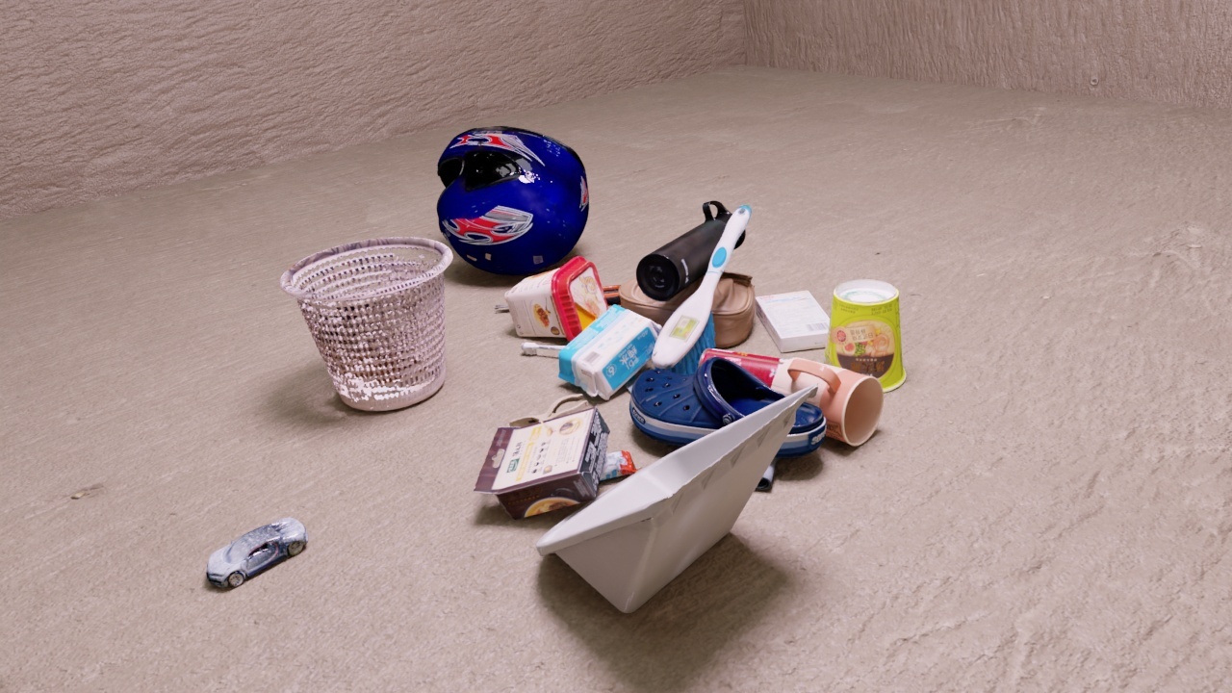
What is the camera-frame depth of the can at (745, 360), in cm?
114.3
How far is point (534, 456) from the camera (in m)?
0.94
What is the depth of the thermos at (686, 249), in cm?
128.0
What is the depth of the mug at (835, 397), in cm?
103.1
